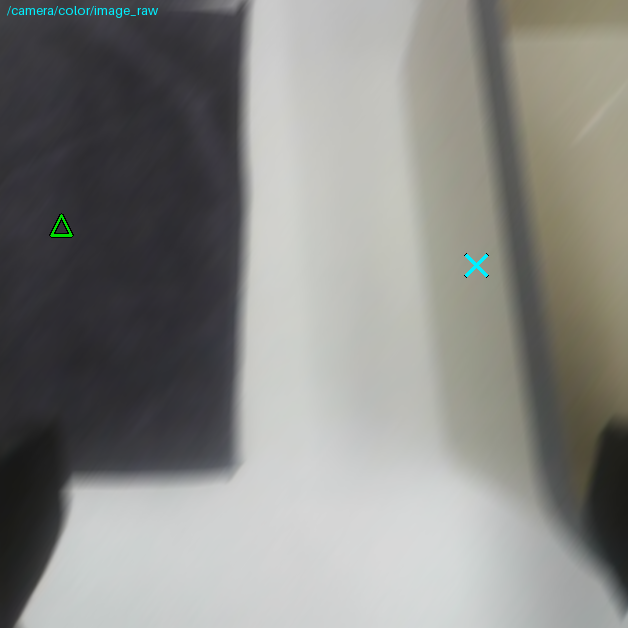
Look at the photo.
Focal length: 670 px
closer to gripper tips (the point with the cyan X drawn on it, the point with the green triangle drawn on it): The point with the cyan X drawn on it.
